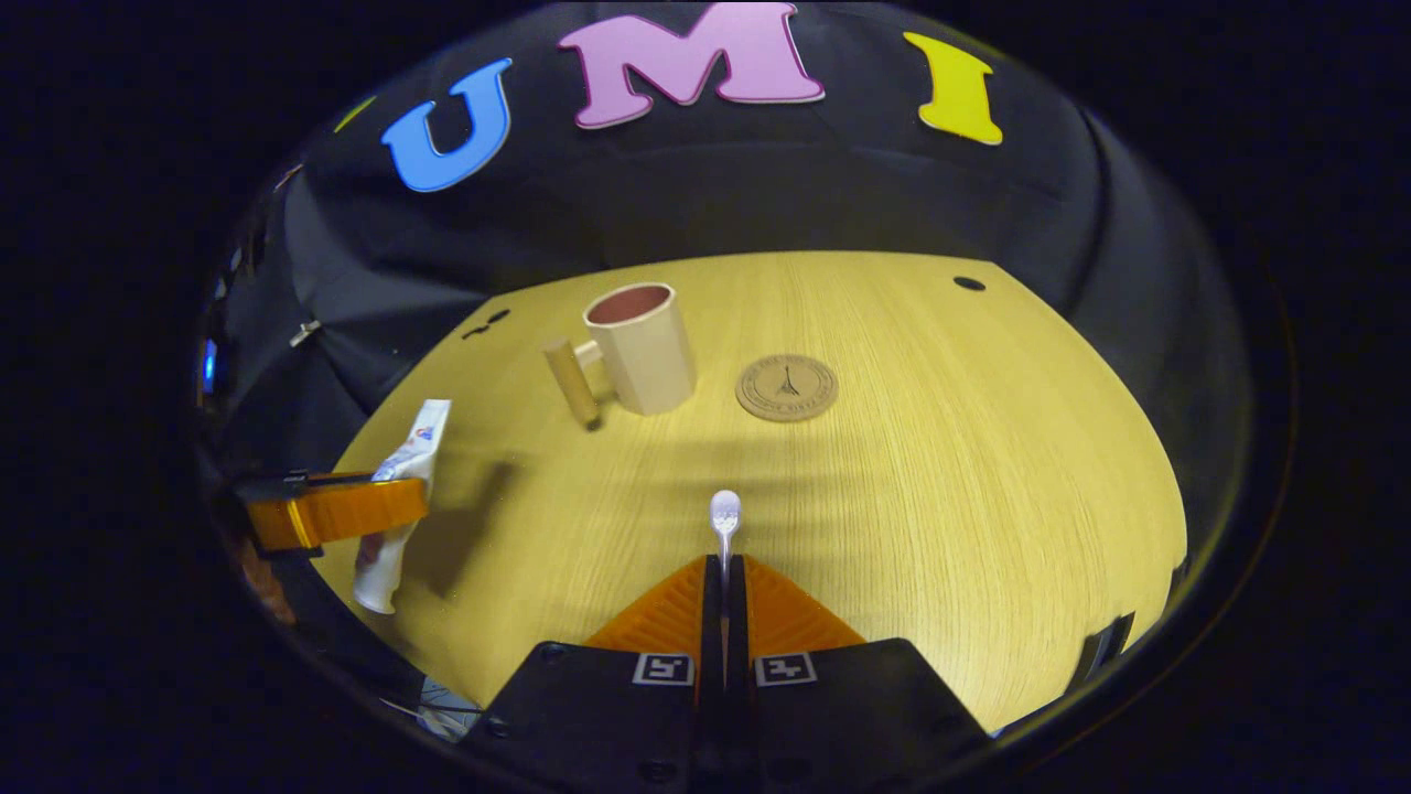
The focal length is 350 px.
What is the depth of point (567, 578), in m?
0.196
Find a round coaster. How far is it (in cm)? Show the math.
Location: (786, 389)
Endpoints: (736, 388), (836, 388)
Apparent size = 836 - 736 = 100 px
Real size ≈ 8.5 cm
Distance = focal length * real size / apparent size = 350 * 8.5 / 100 = 29.8 cm
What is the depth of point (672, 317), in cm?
26.2
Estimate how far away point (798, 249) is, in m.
0.546
